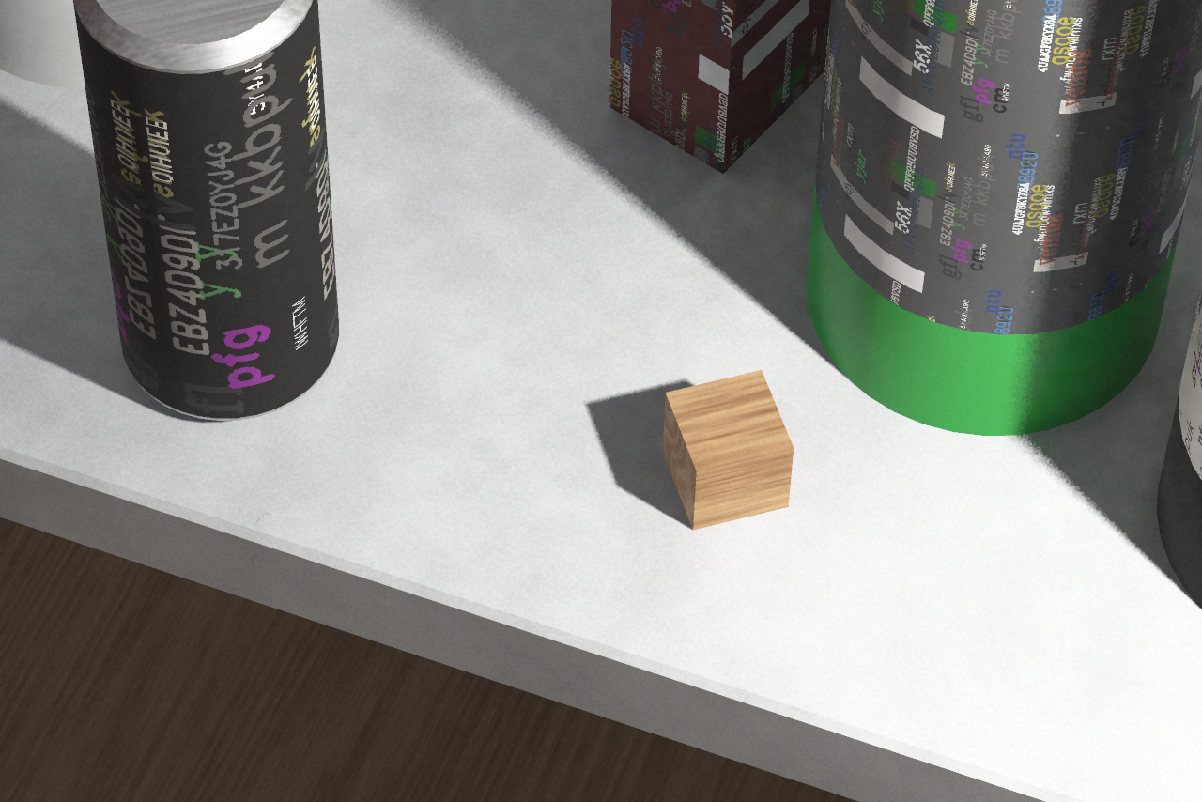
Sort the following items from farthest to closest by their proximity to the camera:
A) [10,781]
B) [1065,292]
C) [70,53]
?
[10,781] → [70,53] → [1065,292]

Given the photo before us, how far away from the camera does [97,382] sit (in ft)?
3.120

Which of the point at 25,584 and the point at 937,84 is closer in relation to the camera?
the point at 937,84

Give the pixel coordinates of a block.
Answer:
[727,449]

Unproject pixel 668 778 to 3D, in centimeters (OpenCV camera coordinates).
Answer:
(2.8, 15.7, 163.2)

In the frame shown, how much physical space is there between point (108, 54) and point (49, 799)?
82.3 centimetres

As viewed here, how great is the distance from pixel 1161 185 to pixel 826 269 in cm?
9.0

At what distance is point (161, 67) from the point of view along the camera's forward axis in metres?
0.839

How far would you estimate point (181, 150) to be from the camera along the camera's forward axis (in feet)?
2.821

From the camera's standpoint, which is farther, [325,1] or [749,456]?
[325,1]

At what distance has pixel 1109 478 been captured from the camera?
938mm

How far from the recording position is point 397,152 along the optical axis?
0.996 metres

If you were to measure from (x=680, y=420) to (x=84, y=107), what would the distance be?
0.191m

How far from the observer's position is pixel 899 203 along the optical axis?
2.921 ft

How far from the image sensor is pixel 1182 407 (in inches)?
35.21

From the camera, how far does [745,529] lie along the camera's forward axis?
36.52 inches

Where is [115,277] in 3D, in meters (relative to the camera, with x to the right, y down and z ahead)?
(-0.114, -0.029, 0.919)

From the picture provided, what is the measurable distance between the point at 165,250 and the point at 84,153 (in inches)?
4.44
